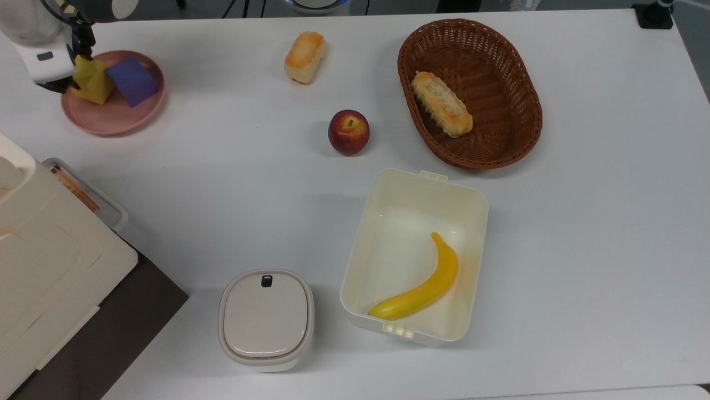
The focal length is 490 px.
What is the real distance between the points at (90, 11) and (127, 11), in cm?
4.9
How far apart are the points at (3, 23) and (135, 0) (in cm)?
17.0
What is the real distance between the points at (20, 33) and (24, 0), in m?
0.071
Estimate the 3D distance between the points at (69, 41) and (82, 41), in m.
0.161
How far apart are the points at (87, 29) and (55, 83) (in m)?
0.112
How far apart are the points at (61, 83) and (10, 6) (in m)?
0.275
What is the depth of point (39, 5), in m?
0.678
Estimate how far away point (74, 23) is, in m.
0.872
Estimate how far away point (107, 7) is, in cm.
68.6
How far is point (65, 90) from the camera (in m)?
0.899
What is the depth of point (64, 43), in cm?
75.3
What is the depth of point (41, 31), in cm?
71.8
